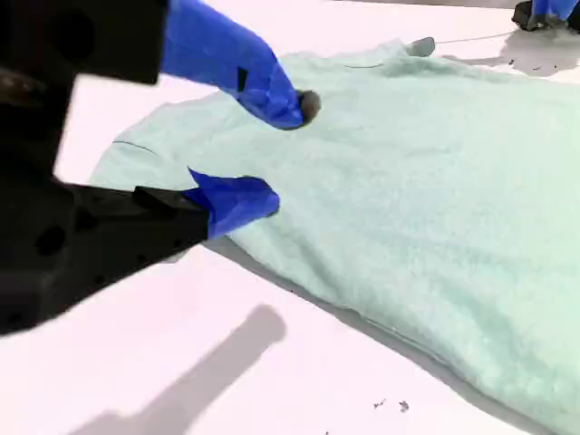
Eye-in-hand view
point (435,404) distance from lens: 12 cm
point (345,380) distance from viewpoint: 13 cm
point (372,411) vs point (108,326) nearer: Point (372,411)
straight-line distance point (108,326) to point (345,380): 9 cm
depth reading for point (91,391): 13 cm
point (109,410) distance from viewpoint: 12 cm
